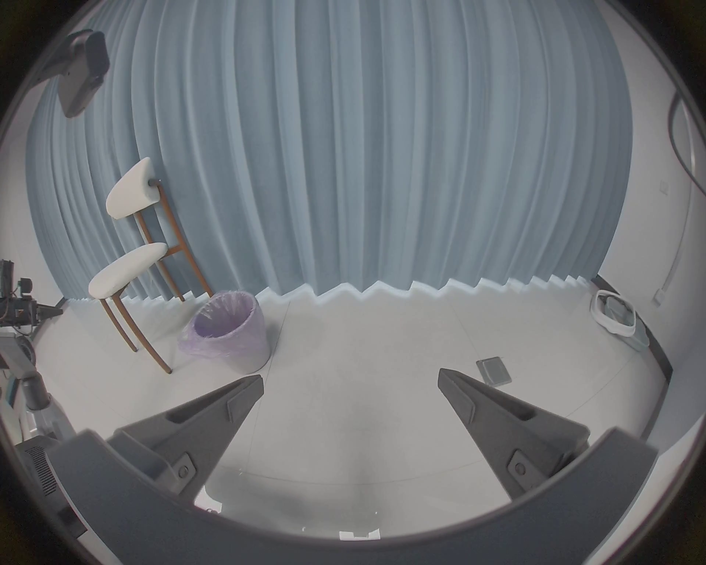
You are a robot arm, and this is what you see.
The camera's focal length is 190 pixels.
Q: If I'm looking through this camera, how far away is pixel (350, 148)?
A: 23.1in
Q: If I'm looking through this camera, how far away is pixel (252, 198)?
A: 24.9in
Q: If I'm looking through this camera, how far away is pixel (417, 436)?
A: 16.8in
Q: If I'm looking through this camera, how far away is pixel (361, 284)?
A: 35.6in
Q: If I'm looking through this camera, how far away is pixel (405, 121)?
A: 20.2in
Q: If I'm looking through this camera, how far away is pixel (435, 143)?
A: 21.7in
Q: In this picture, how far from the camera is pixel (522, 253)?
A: 31.4in
